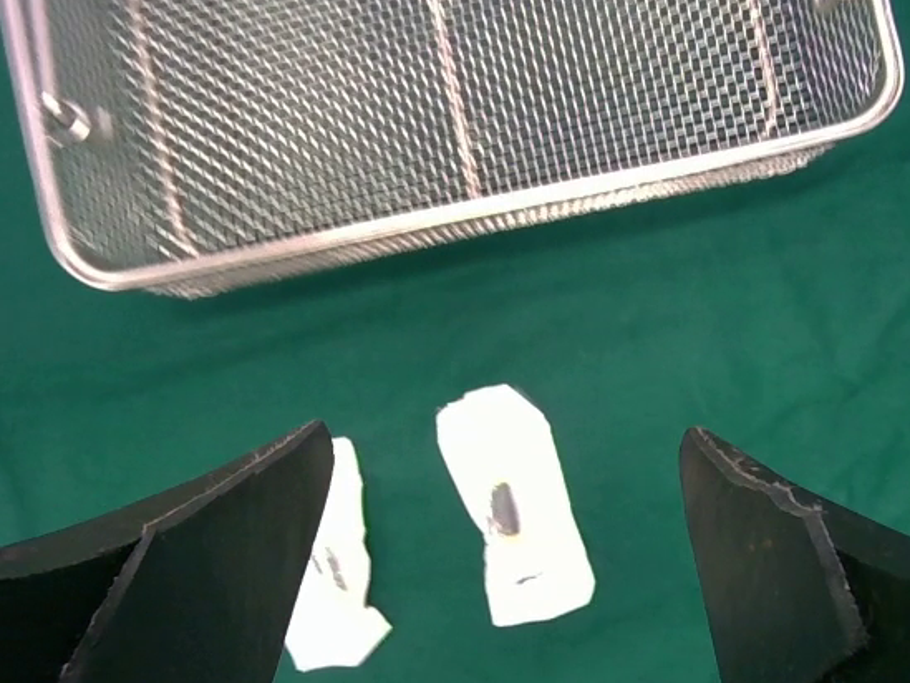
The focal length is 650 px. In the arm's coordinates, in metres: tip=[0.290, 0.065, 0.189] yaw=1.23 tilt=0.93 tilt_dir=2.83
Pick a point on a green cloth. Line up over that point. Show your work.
Green cloth: at (852, 315)
Spot straight below the gripper: (531, 419)
Gap right in the picture ≈ 0.160 m
Gap up in the picture ≈ 0.054 m
Picture right, in the arm's axes = (cos(yaw), sin(yaw)) = (cos(1.23), sin(1.23)) = (0.334, 0.942)
Picture up, in the arm's axes = (-sin(yaw), cos(yaw)) = (-0.942, 0.334)
Move = gap right · picture right + gap up · picture up = 0.160 · (0.334, 0.942) + 0.054 · (-0.942, 0.334) = (0.003, 0.169) m
Goal = tip + move = (0.290, 0.065) + (0.003, 0.169) = (0.293, 0.234) m
Distance to move = √(0.003² + 0.169²) = 0.169 m
Lined up before moving (within 0.02 m)? 0.169 ≥ 0.02, so no
